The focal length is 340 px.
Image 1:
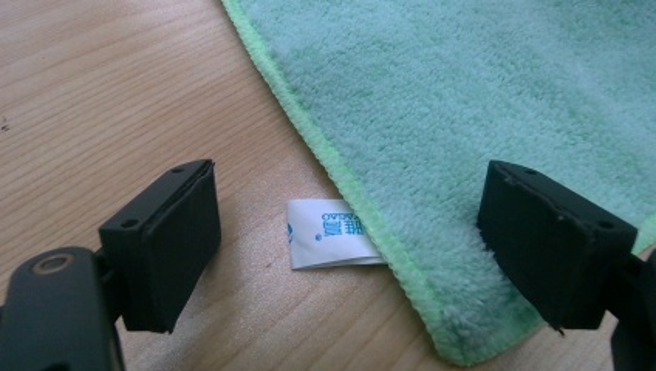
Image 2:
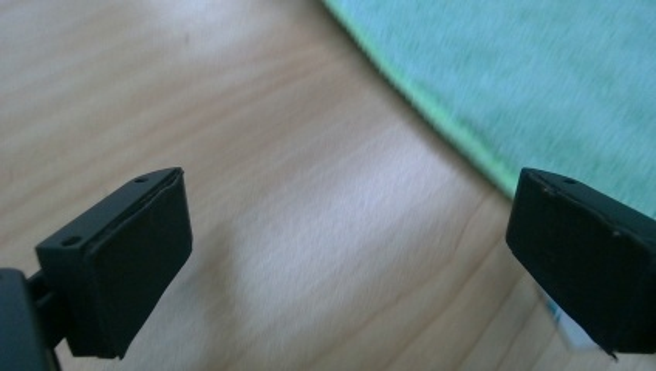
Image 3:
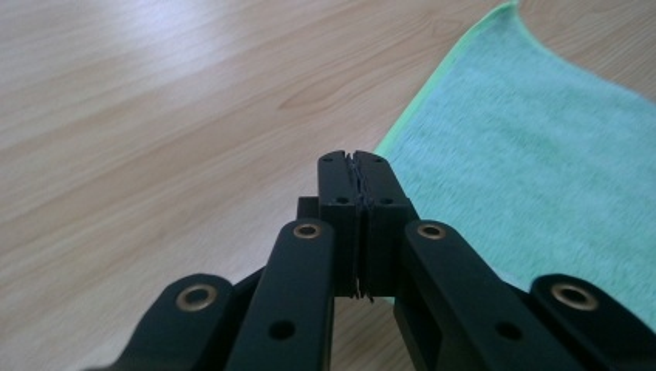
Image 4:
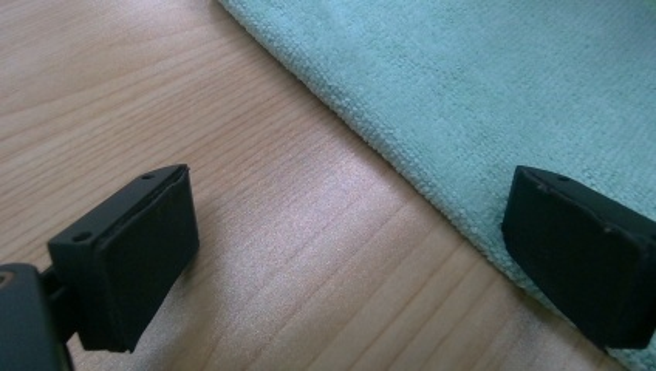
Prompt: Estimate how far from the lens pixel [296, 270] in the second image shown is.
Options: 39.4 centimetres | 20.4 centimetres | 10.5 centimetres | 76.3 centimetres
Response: 10.5 centimetres

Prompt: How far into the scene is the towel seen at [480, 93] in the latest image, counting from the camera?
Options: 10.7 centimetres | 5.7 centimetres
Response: 10.7 centimetres

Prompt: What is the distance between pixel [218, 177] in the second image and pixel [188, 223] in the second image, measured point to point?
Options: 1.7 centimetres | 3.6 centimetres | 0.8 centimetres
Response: 3.6 centimetres

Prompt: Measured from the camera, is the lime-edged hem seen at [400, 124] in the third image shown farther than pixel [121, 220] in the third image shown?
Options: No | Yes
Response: Yes

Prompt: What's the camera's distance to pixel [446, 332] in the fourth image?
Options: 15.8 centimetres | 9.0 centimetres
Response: 9.0 centimetres

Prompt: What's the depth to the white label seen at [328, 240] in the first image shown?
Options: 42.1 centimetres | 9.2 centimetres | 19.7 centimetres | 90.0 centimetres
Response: 9.2 centimetres

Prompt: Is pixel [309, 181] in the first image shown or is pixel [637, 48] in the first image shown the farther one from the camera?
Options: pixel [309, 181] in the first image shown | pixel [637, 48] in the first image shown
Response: pixel [637, 48] in the first image shown

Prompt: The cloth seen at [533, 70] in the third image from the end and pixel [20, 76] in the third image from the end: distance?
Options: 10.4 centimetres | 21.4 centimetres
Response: 21.4 centimetres

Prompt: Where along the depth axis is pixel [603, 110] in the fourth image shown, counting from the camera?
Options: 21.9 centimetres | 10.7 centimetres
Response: 10.7 centimetres

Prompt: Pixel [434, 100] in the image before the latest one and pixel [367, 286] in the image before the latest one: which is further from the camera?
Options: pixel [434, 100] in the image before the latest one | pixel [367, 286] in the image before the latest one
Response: pixel [434, 100] in the image before the latest one

